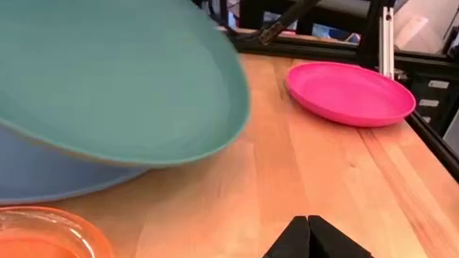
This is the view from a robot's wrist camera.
Q: Relative to the hand, does the grey-green plate at (106, 75) fall on the left or right?
A: left
Q: Estimate how much forward motion is left before the fingertips come level with the pink plate at (340, 90). [mm] Leave out the unit.
A: 412
Q: How far above or below the gripper's pointing line is the grey-green plate at (106, 75) in the wrist camera image in mm?
A: up by 45
Q: Estimate the gripper-frame move that brings the fingertips to the orange plate at (21, 237). [mm]
A: left by 195, down by 63, forward by 95
Q: How should the TCP move vertically in its camera image, up or down, to point straight at the pink plate at (340, 90)?
A: up
